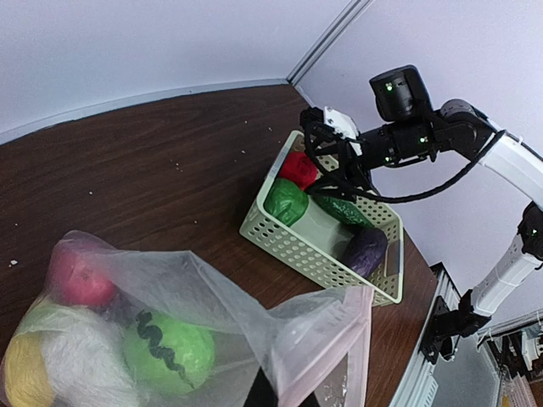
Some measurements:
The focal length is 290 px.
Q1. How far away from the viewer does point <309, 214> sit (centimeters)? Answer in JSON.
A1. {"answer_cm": 53.2}

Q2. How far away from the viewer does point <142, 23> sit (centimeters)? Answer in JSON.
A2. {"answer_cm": 32.6}

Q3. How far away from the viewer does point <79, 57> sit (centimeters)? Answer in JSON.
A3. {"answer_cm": 29.5}

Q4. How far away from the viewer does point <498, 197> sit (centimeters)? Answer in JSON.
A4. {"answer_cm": 57.9}

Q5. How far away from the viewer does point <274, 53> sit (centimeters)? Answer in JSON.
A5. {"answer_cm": 62.9}

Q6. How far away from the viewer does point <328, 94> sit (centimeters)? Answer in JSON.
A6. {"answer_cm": 75.6}

